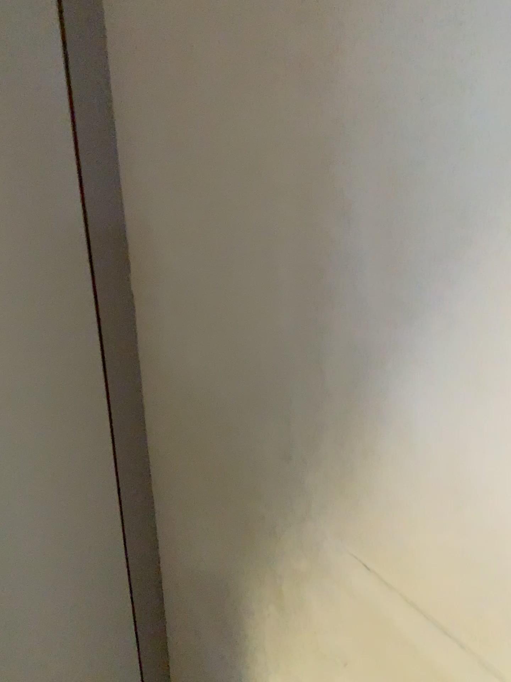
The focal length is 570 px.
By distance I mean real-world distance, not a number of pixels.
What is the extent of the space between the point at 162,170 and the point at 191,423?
277mm

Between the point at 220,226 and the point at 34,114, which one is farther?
the point at 34,114

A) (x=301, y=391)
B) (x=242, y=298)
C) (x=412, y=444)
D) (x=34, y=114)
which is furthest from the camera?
(x=34, y=114)

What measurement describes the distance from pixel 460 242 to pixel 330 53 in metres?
0.15

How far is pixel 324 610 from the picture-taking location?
1.56 ft

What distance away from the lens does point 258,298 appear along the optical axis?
1.52 feet

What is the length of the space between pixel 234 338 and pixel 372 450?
18 centimetres

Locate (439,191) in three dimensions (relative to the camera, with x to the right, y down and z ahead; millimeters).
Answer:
(95, -73, 291)

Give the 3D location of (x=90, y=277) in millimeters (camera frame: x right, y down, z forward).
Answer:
(-198, -68, 686)

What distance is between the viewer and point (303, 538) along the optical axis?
480mm

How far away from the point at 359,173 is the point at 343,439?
18 centimetres

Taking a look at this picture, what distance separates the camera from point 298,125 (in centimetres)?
38

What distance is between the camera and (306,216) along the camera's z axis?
389 millimetres

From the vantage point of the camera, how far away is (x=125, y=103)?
615 millimetres

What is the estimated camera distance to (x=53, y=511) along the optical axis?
0.74 metres

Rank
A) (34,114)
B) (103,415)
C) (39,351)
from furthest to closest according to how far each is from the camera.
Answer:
(103,415) > (39,351) > (34,114)

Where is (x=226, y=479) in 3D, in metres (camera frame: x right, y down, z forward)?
(-0.03, 0.15, 0.59)

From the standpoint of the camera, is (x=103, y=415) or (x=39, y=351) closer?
(x=39, y=351)

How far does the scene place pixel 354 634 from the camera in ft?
1.45

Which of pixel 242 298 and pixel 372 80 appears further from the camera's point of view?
pixel 242 298

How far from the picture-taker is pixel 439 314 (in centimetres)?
31

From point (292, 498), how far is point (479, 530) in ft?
0.64

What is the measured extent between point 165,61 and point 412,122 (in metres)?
0.31
